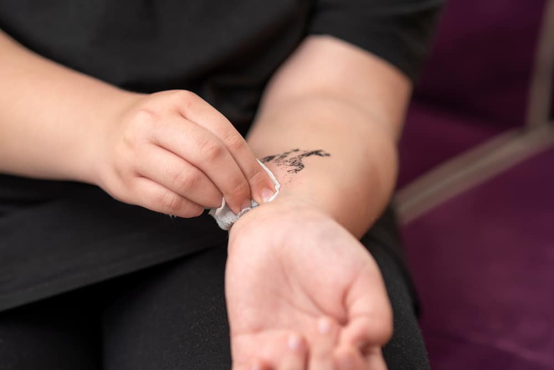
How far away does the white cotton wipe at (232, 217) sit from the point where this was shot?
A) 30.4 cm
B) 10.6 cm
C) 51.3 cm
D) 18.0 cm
C) 51.3 cm
